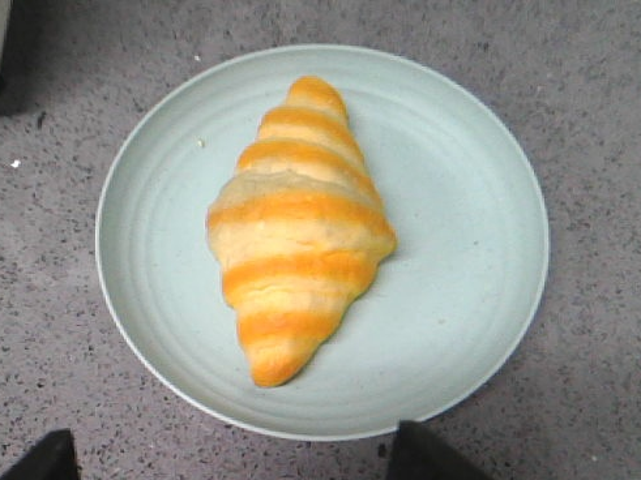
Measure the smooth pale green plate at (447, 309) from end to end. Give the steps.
Actual size ≈ 20.0 cm
Edges: (97, 242), (547, 242)
Size in pixels = 547 - 97 = 450 px
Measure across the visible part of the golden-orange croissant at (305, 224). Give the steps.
Actual size ≈ 7.8 cm
Edges: (216, 257), (380, 198)
Size in pixels = √((380 - 216)² + (257 - 198)²) = 174 px
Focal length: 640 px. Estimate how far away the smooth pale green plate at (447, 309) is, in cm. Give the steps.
Depth = focal length × actual size / size in pixels = 640 × 20.0 / 450 = 28.4 cm
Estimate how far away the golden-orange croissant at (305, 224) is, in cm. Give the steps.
Depth = focal length × actual size / size in pixels = 640 × 7.8 / 174 = 28.7 cm
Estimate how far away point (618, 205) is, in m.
0.313
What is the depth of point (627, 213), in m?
0.311
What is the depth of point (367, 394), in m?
0.280
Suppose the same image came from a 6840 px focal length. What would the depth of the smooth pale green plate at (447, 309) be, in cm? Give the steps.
Depth = focal length × actual size / size in pixels = 6840 × 20.0 / 450 = 304.0 cm
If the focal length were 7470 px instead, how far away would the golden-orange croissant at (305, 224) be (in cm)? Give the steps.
Depth = focal length × actual size / size in pixels = 7470 × 7.8 / 174 = 334.9 cm
